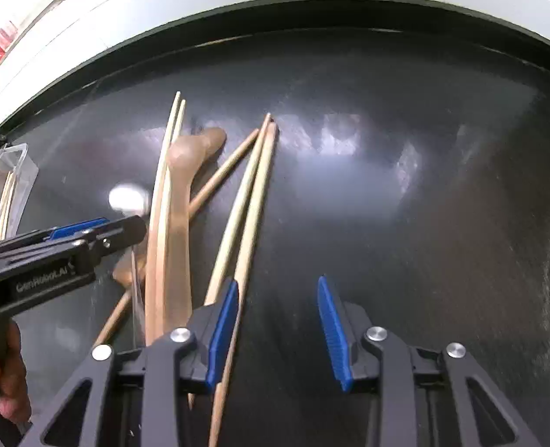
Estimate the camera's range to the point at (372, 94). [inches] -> around 7.5 inches
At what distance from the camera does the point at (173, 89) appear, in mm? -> around 248 millimeters
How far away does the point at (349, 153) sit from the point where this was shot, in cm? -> around 17.6 centimeters
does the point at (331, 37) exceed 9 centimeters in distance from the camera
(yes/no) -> yes
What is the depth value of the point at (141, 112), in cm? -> around 24.7 centimeters
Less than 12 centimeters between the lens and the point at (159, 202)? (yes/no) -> no
